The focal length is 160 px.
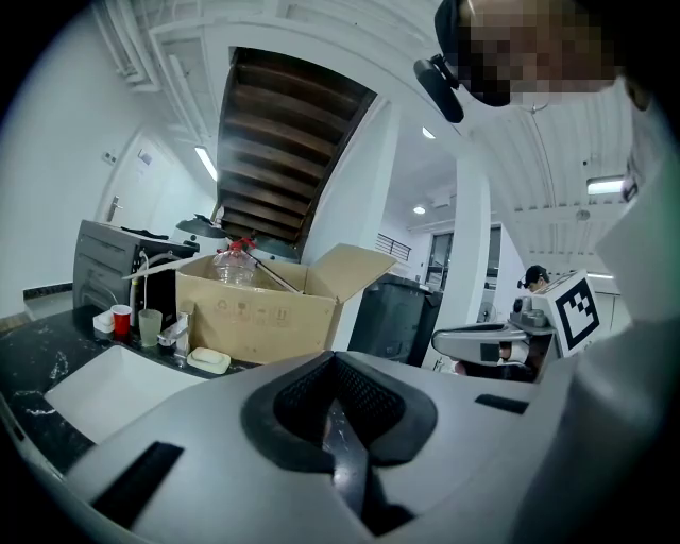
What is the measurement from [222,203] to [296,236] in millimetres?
1236

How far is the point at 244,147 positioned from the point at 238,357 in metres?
1.98

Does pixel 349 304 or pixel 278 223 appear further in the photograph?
pixel 278 223

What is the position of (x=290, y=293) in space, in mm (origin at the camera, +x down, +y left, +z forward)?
(70, 144, 471)

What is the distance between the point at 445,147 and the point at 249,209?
2521 millimetres

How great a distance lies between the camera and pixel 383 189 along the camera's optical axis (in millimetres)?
871

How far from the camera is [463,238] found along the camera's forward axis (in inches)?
43.52

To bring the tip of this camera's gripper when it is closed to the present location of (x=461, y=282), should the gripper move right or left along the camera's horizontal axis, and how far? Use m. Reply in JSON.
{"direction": "right", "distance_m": 0.939}

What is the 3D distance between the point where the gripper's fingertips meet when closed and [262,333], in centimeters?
46.2

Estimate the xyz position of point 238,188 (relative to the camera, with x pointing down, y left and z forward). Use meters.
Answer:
(-1.073, 1.295, 1.756)

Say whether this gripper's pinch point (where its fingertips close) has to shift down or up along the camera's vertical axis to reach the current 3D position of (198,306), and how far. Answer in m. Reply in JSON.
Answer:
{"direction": "down", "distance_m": 0.057}

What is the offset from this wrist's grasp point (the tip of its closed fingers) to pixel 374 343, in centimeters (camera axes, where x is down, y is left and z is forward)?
(41.0, -22.3, 84.2)

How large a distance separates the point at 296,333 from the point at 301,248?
7.514 ft

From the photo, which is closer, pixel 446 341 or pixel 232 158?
pixel 446 341

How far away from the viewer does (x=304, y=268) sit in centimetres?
103.9

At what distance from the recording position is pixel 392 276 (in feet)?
3.23

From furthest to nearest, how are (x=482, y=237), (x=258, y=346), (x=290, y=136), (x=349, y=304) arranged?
(x=290, y=136), (x=482, y=237), (x=349, y=304), (x=258, y=346)

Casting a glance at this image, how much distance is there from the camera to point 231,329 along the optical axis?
438mm

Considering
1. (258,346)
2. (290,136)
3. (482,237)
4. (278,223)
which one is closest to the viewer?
(258,346)

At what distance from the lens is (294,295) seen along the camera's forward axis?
47.4 centimetres

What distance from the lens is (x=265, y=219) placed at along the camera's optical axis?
2.24 m

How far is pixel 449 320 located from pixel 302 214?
207.8 centimetres

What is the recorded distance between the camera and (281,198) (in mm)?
1975

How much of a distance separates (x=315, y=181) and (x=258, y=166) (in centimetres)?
71.3

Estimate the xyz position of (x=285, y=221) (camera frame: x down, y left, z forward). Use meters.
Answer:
(-0.733, 0.784, 2.257)

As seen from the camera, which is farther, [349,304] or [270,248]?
[270,248]

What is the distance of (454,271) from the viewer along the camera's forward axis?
1.13 meters
